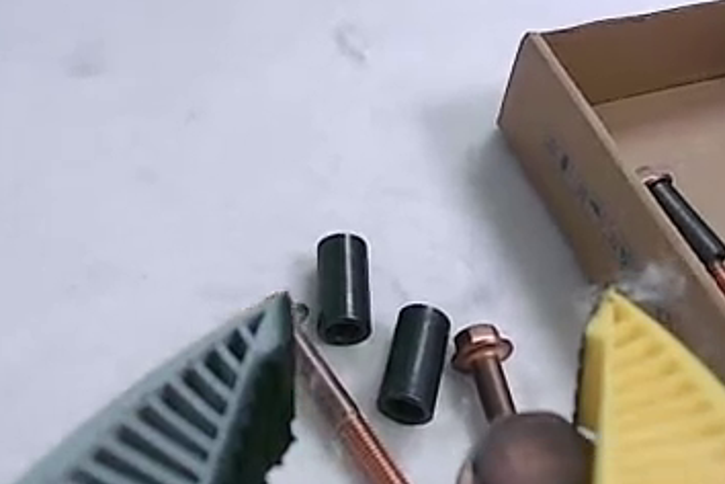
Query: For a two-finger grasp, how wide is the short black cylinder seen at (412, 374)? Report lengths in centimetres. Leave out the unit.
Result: 1.8
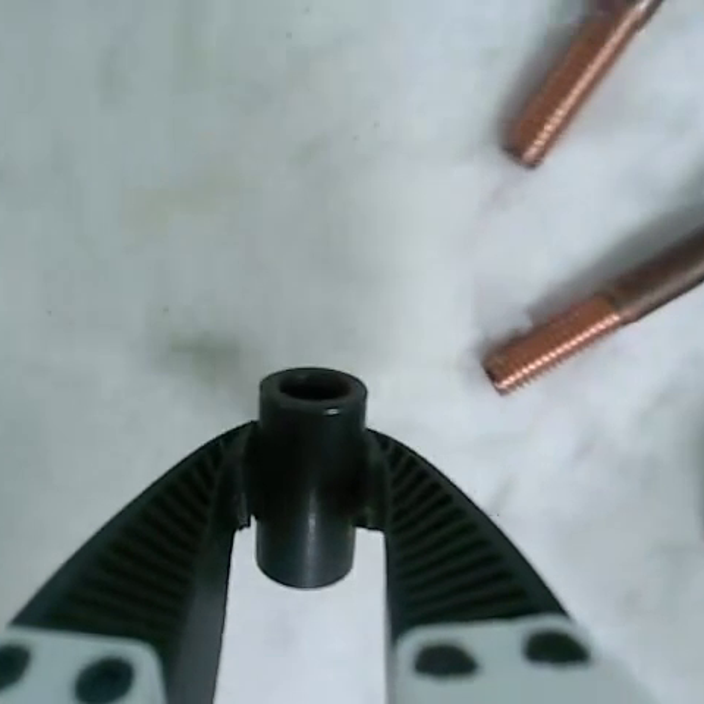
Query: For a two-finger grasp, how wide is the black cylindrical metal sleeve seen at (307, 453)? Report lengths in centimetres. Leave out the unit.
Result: 2.1
